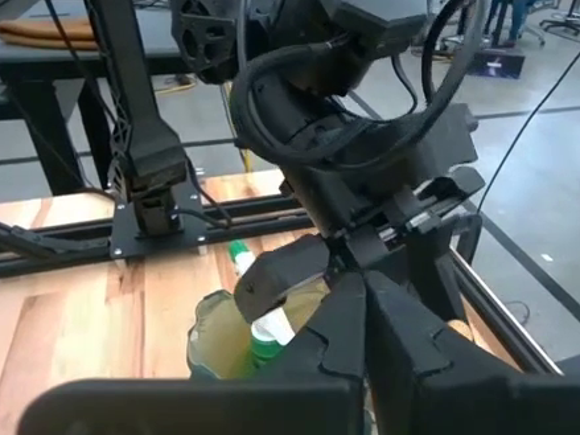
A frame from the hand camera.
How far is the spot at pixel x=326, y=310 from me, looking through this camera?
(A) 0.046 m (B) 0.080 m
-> (B) 0.080 m
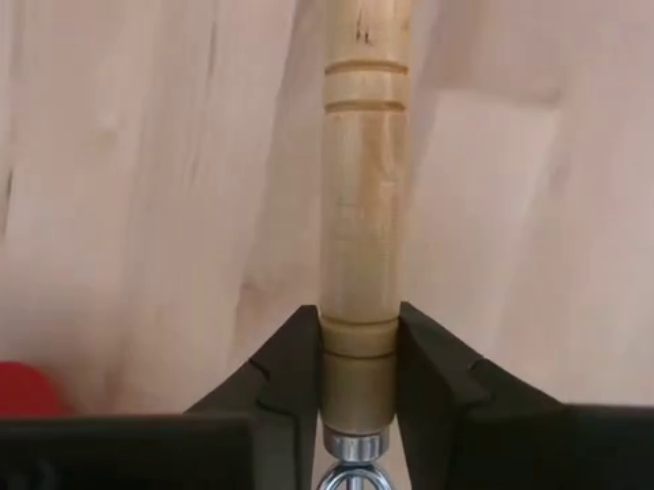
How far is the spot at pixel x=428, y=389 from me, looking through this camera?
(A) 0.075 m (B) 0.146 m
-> (A) 0.075 m
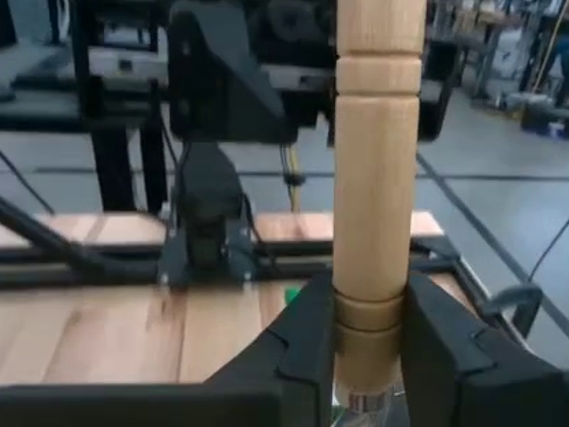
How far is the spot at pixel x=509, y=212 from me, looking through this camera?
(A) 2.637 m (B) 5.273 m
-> (A) 2.637 m
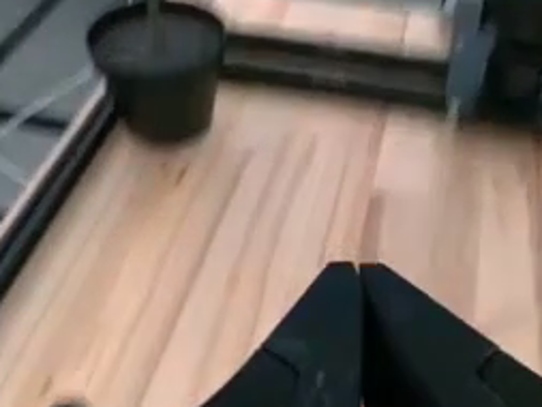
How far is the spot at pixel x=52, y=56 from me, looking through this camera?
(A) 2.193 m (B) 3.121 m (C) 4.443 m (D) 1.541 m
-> (A) 2.193 m
